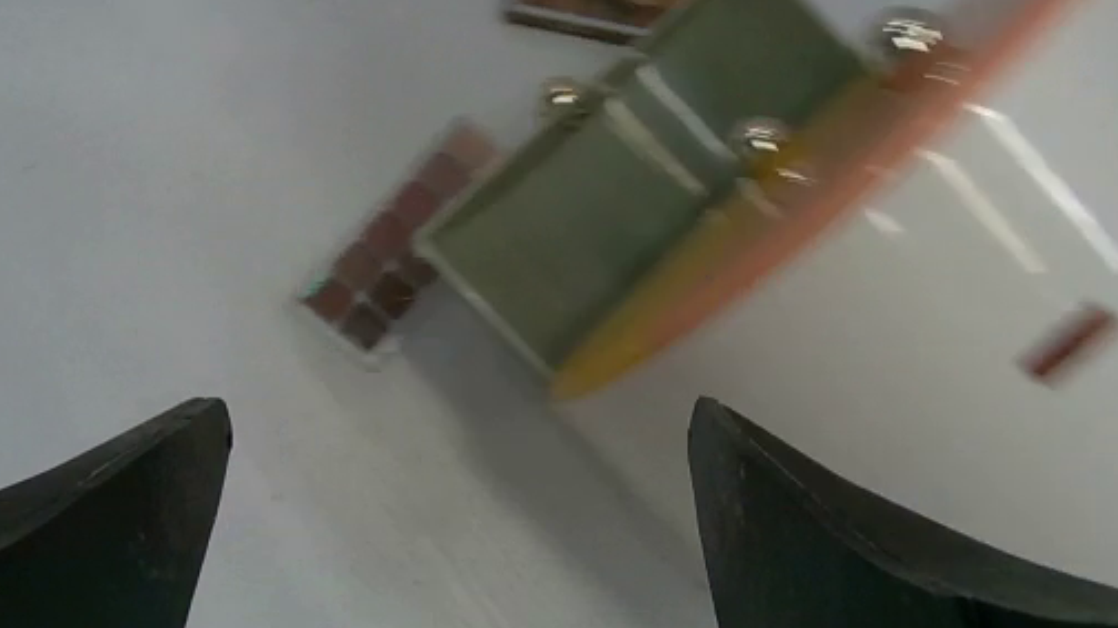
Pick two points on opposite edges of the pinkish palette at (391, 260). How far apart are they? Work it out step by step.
Physical size ≈ 11.7 cm
Endpoints: (335, 329), (491, 142)
Size in pixels = √((491 - 335)² + (329 - 142)²) = 244 px
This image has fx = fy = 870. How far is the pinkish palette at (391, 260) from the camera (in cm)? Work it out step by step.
Depth = focal length · physical size / size in pixels = 870 · 11.7 / 244 = 41.7 cm
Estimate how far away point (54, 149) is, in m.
0.38
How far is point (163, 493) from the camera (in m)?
0.12
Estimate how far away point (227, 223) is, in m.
0.39
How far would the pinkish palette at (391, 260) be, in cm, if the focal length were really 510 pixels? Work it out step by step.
Depth = focal length · physical size / size in pixels = 510 · 11.7 / 244 = 24.5 cm
